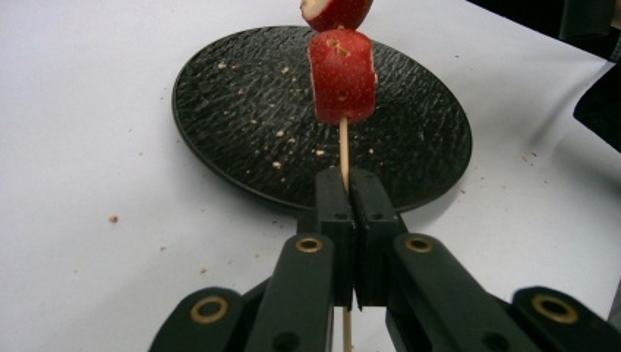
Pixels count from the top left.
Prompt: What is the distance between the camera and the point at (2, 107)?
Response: The depth is 0.204 m.

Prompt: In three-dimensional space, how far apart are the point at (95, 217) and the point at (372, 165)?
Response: Around 0.159 m, point to point.

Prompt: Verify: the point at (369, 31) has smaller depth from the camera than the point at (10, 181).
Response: No.

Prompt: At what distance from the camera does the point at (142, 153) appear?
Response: I'd estimate 0.196 m.

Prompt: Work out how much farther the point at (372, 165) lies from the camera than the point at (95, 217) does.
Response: 0.040 m more distance.

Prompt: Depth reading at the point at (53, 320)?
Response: That's 0.131 m.

